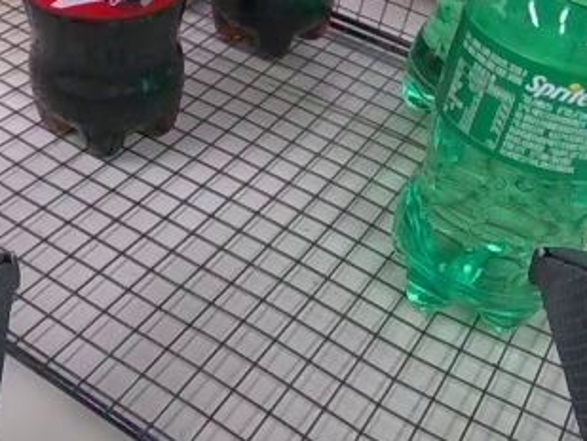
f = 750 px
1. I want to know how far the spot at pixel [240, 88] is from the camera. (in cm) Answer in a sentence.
The spot at pixel [240, 88] sits about 35.3 cm away.
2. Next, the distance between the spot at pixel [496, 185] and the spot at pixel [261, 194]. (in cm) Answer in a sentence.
That's roughly 10.5 cm.
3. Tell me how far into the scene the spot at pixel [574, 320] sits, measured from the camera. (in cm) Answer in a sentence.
The spot at pixel [574, 320] sits about 9.8 cm away.
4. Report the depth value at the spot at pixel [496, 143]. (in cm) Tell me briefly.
Maybe 21.5 cm.
